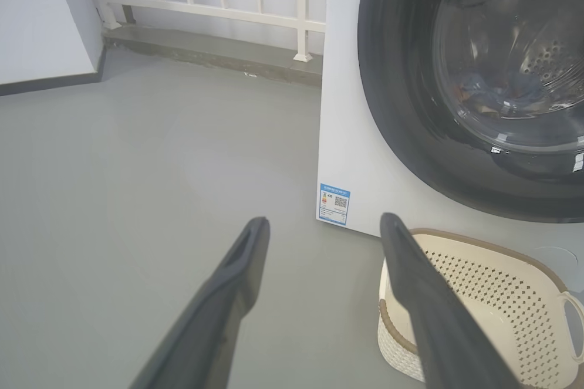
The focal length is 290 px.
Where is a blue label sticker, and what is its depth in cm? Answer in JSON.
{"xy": [334, 205], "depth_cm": 62.4}
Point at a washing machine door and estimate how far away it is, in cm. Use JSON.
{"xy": [403, 112], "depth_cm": 41.9}
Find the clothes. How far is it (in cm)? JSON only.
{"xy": [498, 92], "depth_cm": 44.1}
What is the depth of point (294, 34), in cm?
129.7
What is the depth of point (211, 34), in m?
1.438
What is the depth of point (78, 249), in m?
0.594
